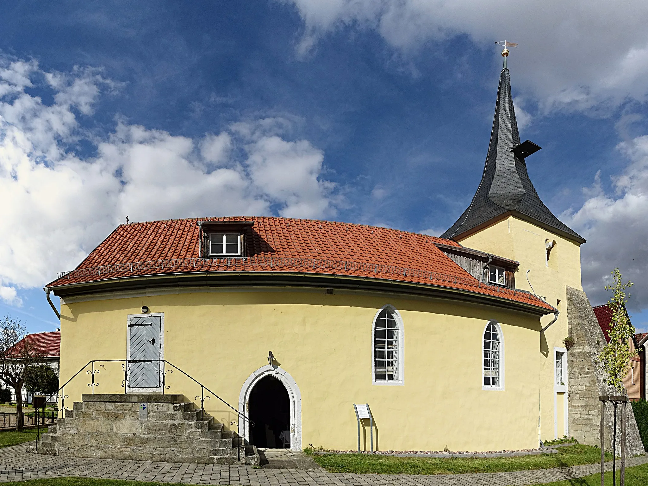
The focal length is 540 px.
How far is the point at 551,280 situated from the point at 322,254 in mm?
11082

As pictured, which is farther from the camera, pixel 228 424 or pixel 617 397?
pixel 228 424

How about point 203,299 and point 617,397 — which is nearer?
point 617,397

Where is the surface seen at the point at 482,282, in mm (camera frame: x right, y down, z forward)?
(5598, 1398, 18844)

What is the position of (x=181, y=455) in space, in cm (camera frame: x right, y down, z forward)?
(-325, 484, 1221)

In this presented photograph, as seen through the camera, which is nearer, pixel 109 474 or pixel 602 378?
pixel 109 474

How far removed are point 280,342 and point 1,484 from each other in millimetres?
6708

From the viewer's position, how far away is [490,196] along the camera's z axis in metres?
22.9

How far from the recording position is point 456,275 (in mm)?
17578

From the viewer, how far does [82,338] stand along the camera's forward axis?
15.1 meters

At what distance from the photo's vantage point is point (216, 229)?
1536 centimetres

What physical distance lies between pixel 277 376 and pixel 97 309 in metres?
5.47

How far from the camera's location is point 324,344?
14.4 meters

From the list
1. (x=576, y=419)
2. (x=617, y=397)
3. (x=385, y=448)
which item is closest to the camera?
(x=617, y=397)

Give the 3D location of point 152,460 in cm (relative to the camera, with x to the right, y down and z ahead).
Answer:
(-393, 497, 1222)

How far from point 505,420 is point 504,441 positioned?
66 cm

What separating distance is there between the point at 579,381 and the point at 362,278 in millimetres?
11678

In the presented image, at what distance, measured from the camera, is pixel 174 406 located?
1252 cm

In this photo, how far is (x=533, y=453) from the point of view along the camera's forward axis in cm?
1697

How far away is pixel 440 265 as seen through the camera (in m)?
18.0

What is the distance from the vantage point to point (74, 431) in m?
12.9

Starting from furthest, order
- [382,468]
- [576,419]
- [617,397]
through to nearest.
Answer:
1. [576,419]
2. [382,468]
3. [617,397]

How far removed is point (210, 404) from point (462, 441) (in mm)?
7491
